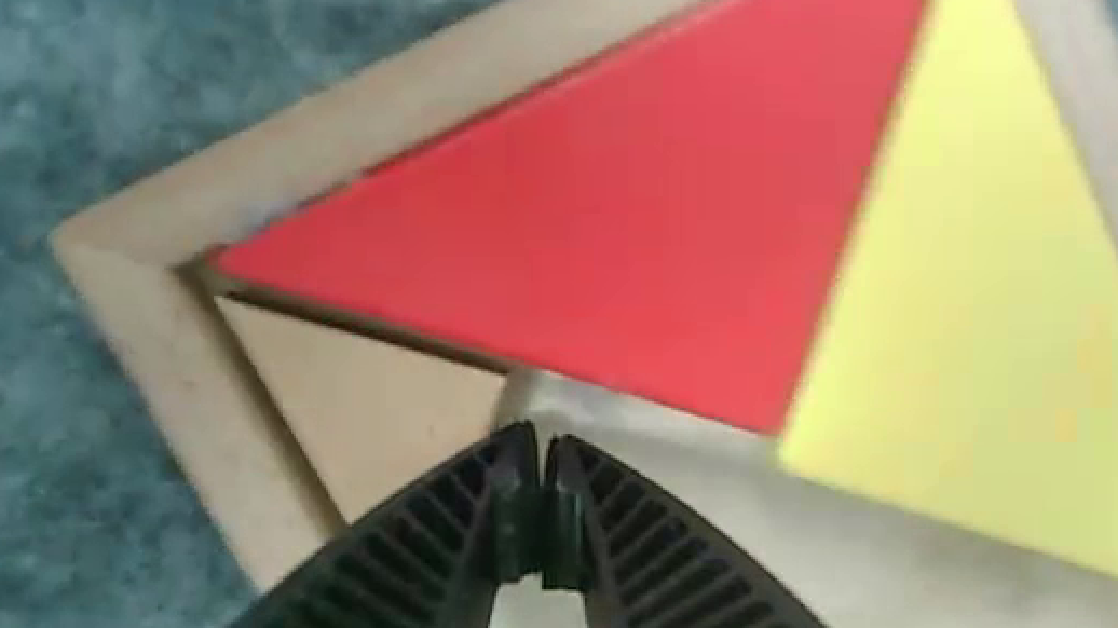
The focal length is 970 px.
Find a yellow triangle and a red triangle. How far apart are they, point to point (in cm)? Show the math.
Yellow triangle: pixel (989, 389), depth ~ 12.5 cm
Red triangle: pixel (629, 229), depth ~ 11.8 cm
Offset in the image plane ~ 5.0 cm
Depth offset = 12.5 - 11.8 = 0.7 cm
Straight-line distance = sqrt(offset in the image plane**2 + depth offset**2) = sqrt(5.0**2 + 0.7**2) = 5.0 cm
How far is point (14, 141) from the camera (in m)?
0.11
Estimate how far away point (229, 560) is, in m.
0.12
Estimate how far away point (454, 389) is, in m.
0.12
